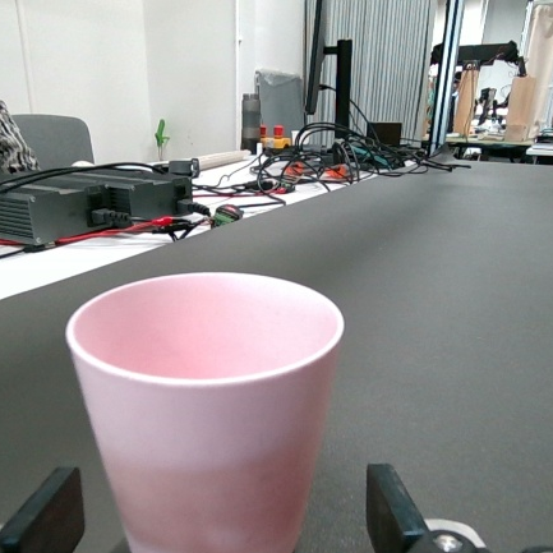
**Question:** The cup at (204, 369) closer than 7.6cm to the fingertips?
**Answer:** yep

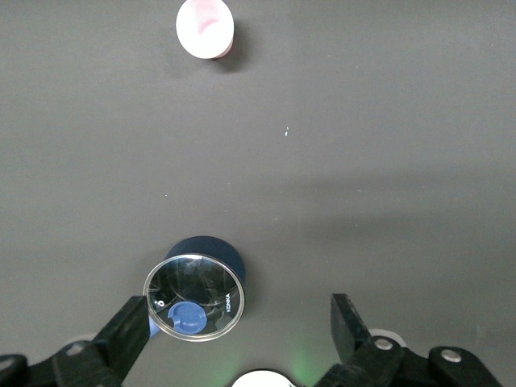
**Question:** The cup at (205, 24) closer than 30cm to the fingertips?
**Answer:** nope

